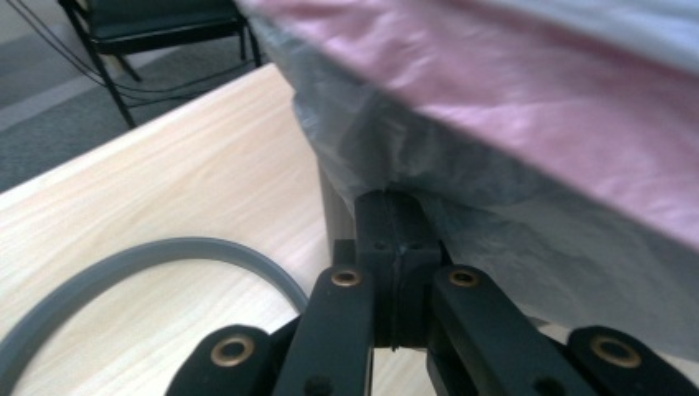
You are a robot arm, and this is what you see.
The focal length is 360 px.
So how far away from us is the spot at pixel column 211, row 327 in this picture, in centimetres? 29.7 cm
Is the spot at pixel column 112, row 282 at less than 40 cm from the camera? yes
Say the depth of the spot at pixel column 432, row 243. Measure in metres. 0.083 m
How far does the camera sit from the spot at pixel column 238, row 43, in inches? 60.4 in
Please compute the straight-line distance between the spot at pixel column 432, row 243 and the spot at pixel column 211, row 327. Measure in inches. 10.6 in
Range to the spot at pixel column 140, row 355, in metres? 0.282 m
